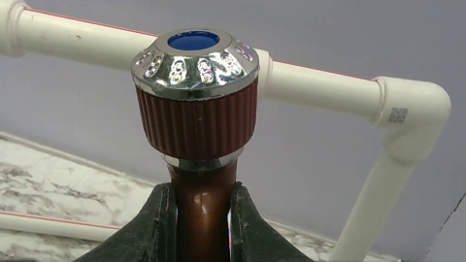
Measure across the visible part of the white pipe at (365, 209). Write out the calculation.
Real size ≈ 2.5 cm
Edge pixels: (354, 204), (385, 220)
Apparent size = sqrt((385 - 354)^2 + (220 - 204)^2) = 35 px
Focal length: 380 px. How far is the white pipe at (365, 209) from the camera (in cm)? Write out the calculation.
Distance = focal length * real size / apparent size = 380 * 2.5 / 35 = 27.1 cm
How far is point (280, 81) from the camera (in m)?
0.225
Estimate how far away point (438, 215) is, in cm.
63.1
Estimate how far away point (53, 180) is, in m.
0.676
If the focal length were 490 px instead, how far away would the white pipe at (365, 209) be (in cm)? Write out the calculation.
Distance = focal length * real size / apparent size = 490 * 2.5 / 35 = 35.0 cm
